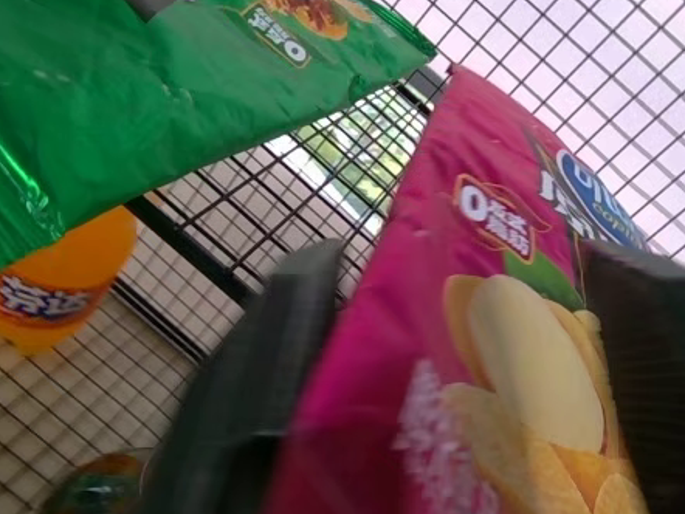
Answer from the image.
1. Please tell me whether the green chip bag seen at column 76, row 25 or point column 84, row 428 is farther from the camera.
point column 84, row 428
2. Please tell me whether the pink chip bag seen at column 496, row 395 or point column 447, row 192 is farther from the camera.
point column 447, row 192
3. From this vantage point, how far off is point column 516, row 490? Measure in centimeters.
~7.2 cm
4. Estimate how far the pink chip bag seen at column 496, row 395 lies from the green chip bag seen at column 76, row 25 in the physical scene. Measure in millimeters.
~91 mm
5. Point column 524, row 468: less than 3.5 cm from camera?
no
